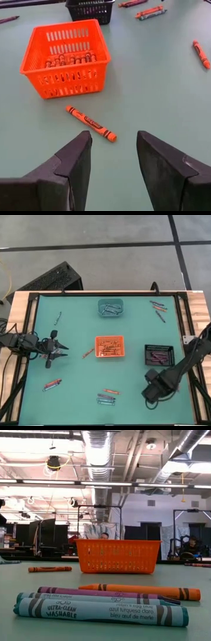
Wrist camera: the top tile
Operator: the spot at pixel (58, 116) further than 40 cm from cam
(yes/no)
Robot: no
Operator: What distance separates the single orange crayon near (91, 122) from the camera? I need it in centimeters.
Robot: 27.0 cm
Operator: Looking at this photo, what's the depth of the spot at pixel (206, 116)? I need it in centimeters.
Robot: 29.7 cm
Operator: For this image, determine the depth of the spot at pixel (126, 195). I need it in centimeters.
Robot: 20.6 cm
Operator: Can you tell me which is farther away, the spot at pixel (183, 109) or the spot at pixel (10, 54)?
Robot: the spot at pixel (10, 54)
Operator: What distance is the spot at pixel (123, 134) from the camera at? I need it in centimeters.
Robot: 27.5 cm
